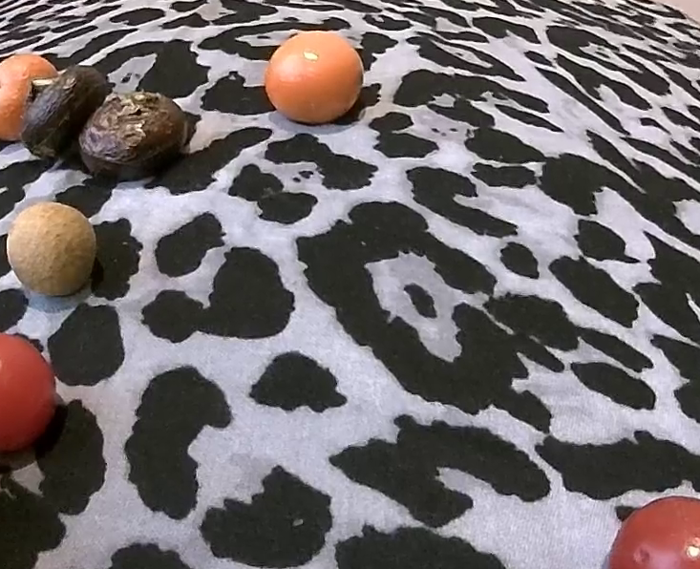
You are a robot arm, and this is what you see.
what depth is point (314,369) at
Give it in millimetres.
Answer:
around 139 mm
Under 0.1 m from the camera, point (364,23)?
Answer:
no
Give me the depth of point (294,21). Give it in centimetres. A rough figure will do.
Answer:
around 31 cm
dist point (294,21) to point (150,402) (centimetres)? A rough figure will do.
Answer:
around 25 cm
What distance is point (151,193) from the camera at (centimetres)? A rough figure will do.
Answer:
around 19 cm
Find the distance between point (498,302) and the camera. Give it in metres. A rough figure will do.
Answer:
around 0.16 m
